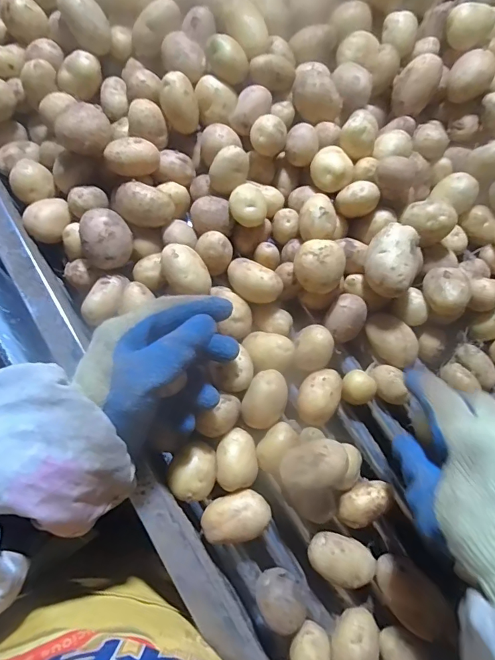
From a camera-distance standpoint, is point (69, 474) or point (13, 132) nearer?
point (69, 474)

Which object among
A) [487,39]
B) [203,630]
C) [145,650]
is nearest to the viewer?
[145,650]

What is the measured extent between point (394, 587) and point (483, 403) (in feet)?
0.576

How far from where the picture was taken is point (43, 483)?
257 mm

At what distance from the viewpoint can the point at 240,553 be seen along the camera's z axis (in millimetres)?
379

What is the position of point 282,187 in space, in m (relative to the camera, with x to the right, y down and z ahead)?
(0.036, -0.147, 0.450)

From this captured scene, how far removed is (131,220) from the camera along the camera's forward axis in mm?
407

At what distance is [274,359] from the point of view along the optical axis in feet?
1.289

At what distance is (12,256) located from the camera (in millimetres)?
384

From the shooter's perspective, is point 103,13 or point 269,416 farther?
point 103,13

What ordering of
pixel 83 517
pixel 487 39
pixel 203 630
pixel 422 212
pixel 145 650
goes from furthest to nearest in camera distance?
1. pixel 487 39
2. pixel 422 212
3. pixel 203 630
4. pixel 83 517
5. pixel 145 650

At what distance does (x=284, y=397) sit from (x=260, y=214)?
0.172 meters

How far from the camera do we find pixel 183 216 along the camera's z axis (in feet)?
1.470

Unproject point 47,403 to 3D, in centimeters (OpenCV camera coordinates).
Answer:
(-12.8, 4.7, 27.1)

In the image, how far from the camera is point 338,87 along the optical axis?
44.3 centimetres

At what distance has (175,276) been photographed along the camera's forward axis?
0.383 m

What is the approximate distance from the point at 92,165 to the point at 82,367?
22.6 centimetres

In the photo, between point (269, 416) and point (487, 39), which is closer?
point (269, 416)

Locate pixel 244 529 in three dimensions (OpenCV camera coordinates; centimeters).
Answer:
(-0.2, 16.5, 35.3)

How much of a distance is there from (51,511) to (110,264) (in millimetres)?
221

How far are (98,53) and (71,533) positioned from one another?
0.440 meters

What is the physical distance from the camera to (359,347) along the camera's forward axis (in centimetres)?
44.0

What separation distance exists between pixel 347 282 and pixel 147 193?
21.0 cm
